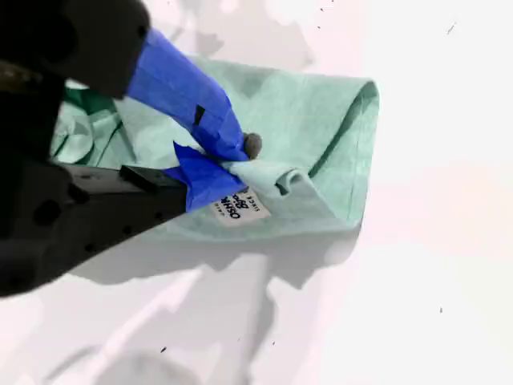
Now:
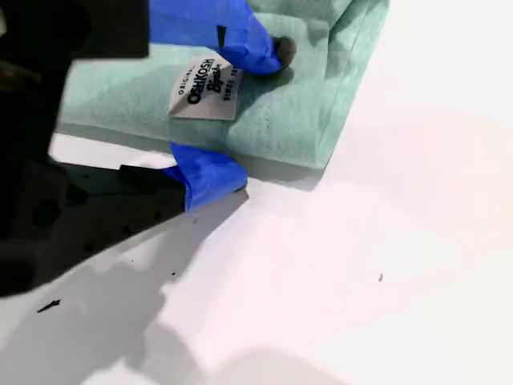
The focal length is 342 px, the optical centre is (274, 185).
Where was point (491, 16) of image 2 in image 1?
[468, 14]
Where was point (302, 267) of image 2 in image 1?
[360, 298]
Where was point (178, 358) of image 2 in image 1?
out of view
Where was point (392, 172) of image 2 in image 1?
[417, 189]
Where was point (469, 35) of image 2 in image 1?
[452, 39]
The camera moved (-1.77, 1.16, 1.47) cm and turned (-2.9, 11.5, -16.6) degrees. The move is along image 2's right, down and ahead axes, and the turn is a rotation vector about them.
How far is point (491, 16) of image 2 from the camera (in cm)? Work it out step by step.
In image 1: (468, 14)
Lens distortion: too large to triangulate
Estimated depth ≈ 14.5 cm
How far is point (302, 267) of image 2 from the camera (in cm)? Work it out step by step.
In image 1: (360, 298)
Lens distortion: too large to triangulate
Estimated depth ≈ 12.0 cm
